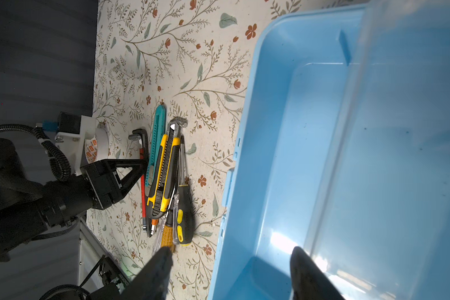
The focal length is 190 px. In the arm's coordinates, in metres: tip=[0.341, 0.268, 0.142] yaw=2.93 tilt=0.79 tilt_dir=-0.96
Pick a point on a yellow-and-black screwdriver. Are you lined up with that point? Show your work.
Yellow-and-black screwdriver: at (183, 218)
Spot straight below the gripper: (303, 204)
Gap right in the image ≈ -0.170 m
Gap up in the image ≈ -0.040 m
Image right, in the arm's axes = (cos(yaw), sin(yaw)) = (cos(2.93), sin(2.93)) = (-0.978, 0.210)
Image up, in the arm's axes = (-sin(yaw), cos(yaw)) = (-0.210, -0.978)
Move = gap right × image right + gap up × image up = -0.170 × (-0.978, 0.210) + (-0.040) × (-0.210, -0.978) = (0.175, 0.003) m
Goal = tip + move = (0.341, 0.268) + (0.175, 0.003) = (0.516, 0.271) m
Distance to move = √(0.175² + 0.003²) = 0.175 m
Lined up (within 0.02 m)? 0.175 ≥ 0.02, so no
